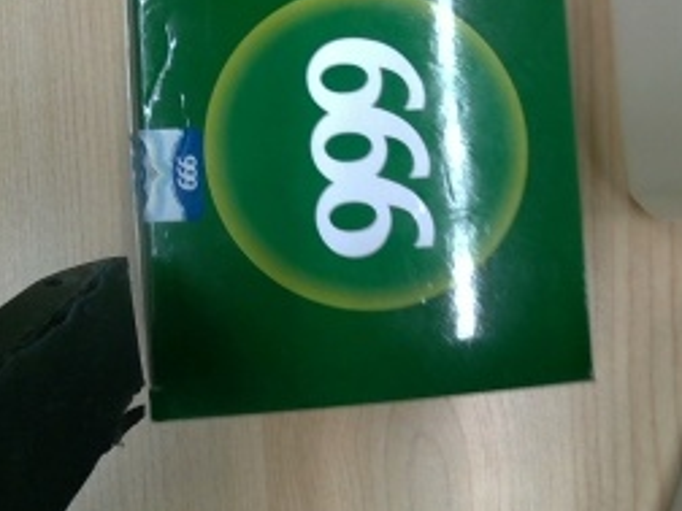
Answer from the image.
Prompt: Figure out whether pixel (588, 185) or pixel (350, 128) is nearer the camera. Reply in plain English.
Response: Comparing pixel (350, 128) with pixel (588, 185), the nearer to the camera is pixel (350, 128).

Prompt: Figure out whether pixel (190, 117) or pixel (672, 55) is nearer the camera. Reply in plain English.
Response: Comparing pixel (672, 55) with pixel (190, 117), the nearer to the camera is pixel (190, 117).

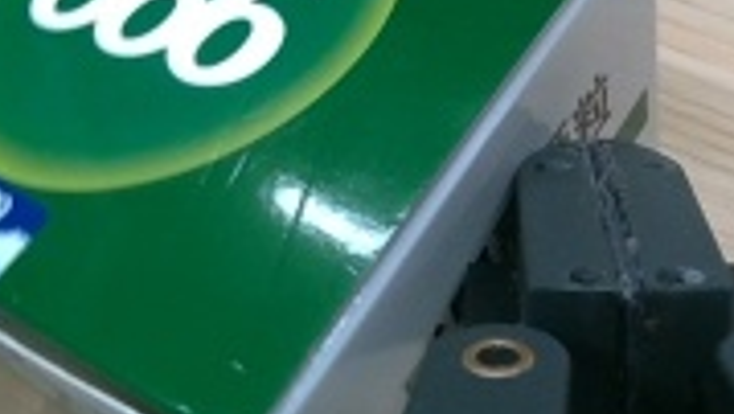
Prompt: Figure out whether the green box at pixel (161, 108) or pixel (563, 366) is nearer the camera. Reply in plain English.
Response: Comparing pixel (563, 366) with the green box at pixel (161, 108), the nearer to the camera is pixel (563, 366).

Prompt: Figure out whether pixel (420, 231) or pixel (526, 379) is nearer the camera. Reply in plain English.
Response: Comparing pixel (526, 379) with pixel (420, 231), the nearer to the camera is pixel (526, 379).

